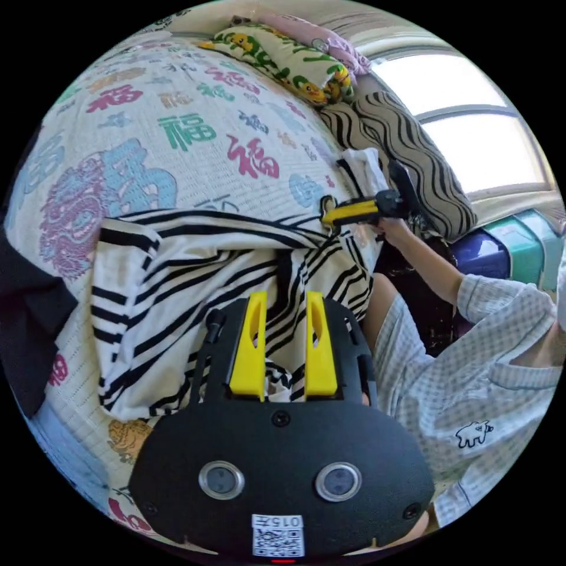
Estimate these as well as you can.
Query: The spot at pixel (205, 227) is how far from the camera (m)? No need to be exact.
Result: approximately 0.19 m
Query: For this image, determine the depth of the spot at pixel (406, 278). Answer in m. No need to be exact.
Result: approximately 0.76 m
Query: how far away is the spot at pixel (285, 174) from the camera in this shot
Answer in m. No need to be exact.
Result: approximately 0.32 m
